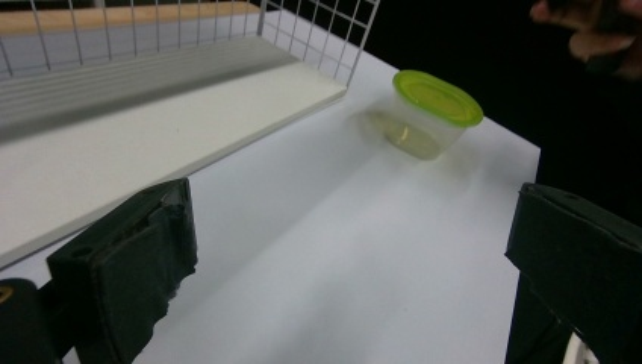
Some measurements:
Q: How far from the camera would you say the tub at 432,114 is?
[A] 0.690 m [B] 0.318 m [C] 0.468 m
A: B
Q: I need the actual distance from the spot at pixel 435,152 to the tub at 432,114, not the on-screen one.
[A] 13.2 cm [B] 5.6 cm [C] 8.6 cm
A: B
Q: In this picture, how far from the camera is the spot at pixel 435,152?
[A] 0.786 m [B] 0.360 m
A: B
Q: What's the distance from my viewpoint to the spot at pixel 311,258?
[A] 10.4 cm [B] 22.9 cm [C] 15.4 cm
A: B
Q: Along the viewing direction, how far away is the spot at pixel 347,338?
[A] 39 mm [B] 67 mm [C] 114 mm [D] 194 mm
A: D
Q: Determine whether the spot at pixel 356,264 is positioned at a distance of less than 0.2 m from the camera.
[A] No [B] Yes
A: A
